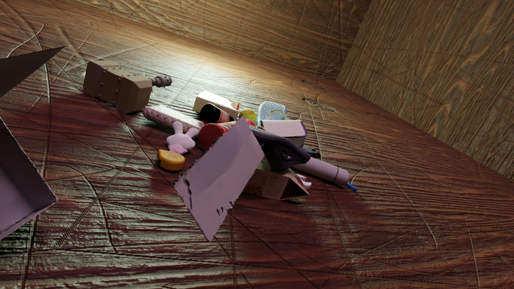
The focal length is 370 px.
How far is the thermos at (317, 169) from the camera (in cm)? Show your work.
Edge pixels: (294, 165), (345, 184)
Physical size across the line of sight ≈ 17.3 cm
Size in pixels = sqrt((345 - 294)^2 + (184 - 165)^2) = 54 px
Distance = focal length * physical size / size in pixels = 370 * 17.3 / 54 = 118.5 cm
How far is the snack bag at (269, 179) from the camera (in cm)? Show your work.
Edge pixels: (254, 171), (307, 195)
Physical size across the line of sight ≈ 14.9 cm
Size in pixels = sqrt((307 - 254)^2 + (195 - 171)^2) = 58 px
Distance = focal length * physical size / size in pixels = 370 * 14.9 / 58 = 95.1 cm
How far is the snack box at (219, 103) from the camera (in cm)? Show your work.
Edge pixels: (195, 99), (238, 113)
Physical size across the line of sight ≈ 16.5 cm
Size in pixels = sqrt((238 - 195)^2 + (113 - 99)^2) = 45 px
Distance = focal length * physical size / size in pixels = 370 * 16.5 / 45 = 135.7 cm
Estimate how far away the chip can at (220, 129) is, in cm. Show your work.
Edge pixels: (199, 146), (251, 120)
Physical size across the line of sight ≈ 17.2 cm
Size in pixels = sqrt((251 - 199)^2 + (146 - 120)^2) = 58 px
Distance = focal length * physical size / size in pixels = 370 * 17.2 / 58 = 109.7 cm
